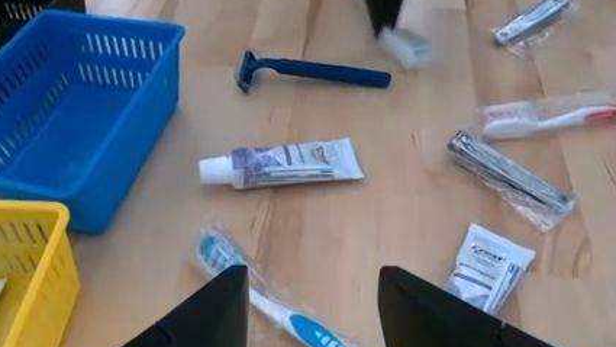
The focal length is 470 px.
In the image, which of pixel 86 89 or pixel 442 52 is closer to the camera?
pixel 86 89

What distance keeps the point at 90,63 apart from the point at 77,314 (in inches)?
7.47

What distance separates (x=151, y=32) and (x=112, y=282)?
0.169m

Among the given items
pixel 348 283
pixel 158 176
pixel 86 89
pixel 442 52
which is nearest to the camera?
pixel 348 283

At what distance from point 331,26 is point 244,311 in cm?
36.5

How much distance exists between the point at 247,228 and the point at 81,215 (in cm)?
9.3

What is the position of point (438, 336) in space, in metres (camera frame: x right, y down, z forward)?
(0.021, 0.026, 0.075)

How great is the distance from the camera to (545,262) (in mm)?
269

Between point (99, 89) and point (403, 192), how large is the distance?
23.8cm

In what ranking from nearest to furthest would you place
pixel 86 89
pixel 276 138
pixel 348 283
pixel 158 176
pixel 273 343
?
pixel 273 343, pixel 348 283, pixel 158 176, pixel 276 138, pixel 86 89

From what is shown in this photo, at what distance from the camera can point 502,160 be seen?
1.002 feet

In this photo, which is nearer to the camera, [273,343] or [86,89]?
[273,343]

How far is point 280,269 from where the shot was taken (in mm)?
260

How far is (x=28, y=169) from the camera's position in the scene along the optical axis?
0.298 m

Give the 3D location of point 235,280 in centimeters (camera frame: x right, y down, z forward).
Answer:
(-1.5, 2.2, 9.5)

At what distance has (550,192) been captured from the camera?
0.965ft

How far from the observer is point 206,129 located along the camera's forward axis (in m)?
0.333

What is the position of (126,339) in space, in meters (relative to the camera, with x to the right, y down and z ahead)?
(-0.094, 0.085, 0.230)

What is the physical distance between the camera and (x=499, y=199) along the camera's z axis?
0.298 meters

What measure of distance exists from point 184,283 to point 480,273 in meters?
0.158

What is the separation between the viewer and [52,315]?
20.7 cm

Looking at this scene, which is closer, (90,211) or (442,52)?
(90,211)

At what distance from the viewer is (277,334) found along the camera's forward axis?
0.770ft
